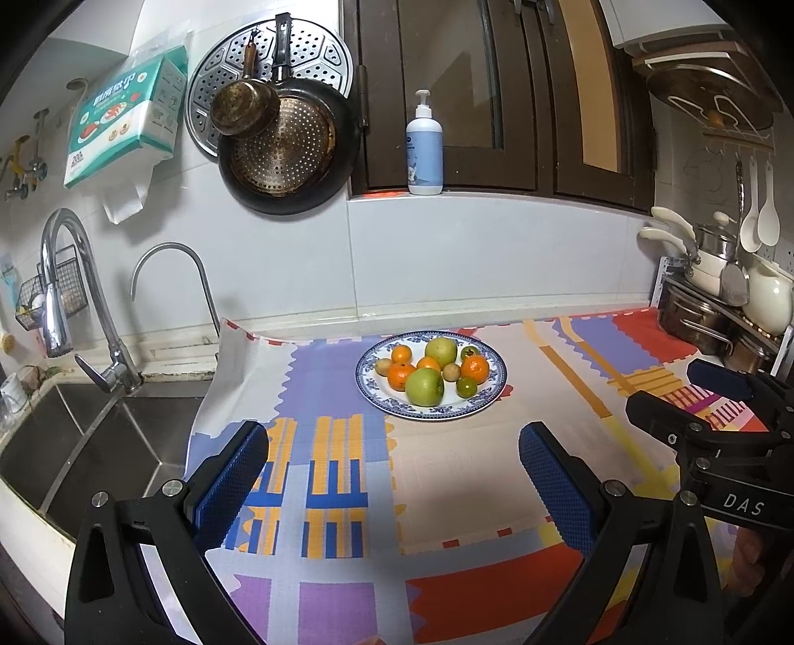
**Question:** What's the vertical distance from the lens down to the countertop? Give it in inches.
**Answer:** It's 10.4 inches up.

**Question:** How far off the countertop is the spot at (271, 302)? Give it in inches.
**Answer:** Its height is 3.5 inches.

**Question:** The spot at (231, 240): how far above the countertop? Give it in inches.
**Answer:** It's 8.3 inches up.

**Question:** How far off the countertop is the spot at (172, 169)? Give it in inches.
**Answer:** It's 14.5 inches up.

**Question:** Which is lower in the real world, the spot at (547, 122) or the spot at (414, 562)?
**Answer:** The spot at (414, 562) is lower.

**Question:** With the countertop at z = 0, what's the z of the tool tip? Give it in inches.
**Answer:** I'd estimate 6.7 inches.

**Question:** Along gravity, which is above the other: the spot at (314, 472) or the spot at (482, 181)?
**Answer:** The spot at (482, 181) is higher.

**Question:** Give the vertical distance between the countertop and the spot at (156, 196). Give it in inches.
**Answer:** Its height is 12.9 inches.

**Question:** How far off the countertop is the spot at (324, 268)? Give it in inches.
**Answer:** It's 5.4 inches up.

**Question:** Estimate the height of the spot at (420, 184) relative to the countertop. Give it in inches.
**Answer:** It's 10.5 inches up.

